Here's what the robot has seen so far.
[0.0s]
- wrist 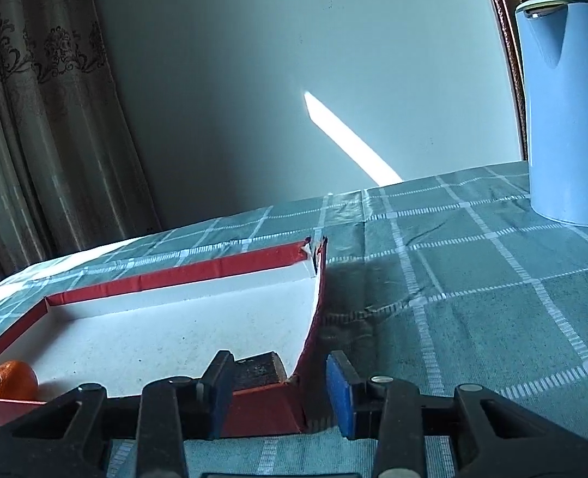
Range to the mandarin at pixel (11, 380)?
From the viewpoint of this photo, the mandarin at pixel (11, 380) is 24.9 cm away.
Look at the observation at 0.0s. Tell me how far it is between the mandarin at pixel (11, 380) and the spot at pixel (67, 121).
Measured point to point, the mandarin at pixel (11, 380) and the spot at pixel (67, 121) are 117.0 cm apart.
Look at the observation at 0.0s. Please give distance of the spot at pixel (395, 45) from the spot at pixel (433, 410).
The segment joining the spot at pixel (395, 45) and the spot at pixel (433, 410) has a length of 104.1 cm.
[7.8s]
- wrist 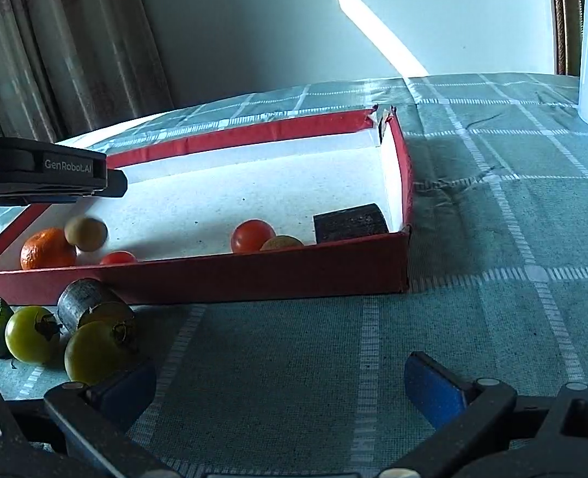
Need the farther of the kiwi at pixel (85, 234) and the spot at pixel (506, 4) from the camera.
Comparing how far the kiwi at pixel (85, 234) and the spot at pixel (506, 4) are from the camera, the farther is the spot at pixel (506, 4).
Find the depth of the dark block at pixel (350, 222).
The distance from the camera to the dark block at pixel (350, 222) is 19.4 cm.
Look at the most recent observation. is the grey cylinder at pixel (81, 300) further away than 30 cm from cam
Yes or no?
no
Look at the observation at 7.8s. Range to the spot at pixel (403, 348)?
Seen from the camera, the spot at pixel (403, 348) lies at a depth of 16.7 cm.
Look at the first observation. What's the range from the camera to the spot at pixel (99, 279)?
From the lens, the spot at pixel (99, 279) is about 52.0 cm away.
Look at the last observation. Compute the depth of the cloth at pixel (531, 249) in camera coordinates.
The camera sees the cloth at pixel (531, 249) at a depth of 20.2 cm.
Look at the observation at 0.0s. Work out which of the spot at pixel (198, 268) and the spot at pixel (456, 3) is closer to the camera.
Of the spot at pixel (198, 268) and the spot at pixel (456, 3), the lower depth value goes to the spot at pixel (198, 268).
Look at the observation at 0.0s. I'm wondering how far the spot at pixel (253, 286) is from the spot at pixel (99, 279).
The vector from the spot at pixel (99, 279) to the spot at pixel (253, 286) has a length of 27.7 cm.
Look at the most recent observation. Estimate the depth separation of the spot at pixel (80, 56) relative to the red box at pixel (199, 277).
Depth-wise, the spot at pixel (80, 56) exceeds the red box at pixel (199, 277) by 79.1 cm.
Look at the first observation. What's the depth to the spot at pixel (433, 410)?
In camera coordinates, the spot at pixel (433, 410) has a depth of 8.4 cm.
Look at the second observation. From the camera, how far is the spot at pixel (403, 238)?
The photo places the spot at pixel (403, 238) at a depth of 17.8 cm.
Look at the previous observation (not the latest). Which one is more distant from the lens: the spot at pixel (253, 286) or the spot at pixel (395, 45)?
Of the spot at pixel (253, 286) and the spot at pixel (395, 45), the camera is farther from the spot at pixel (395, 45).
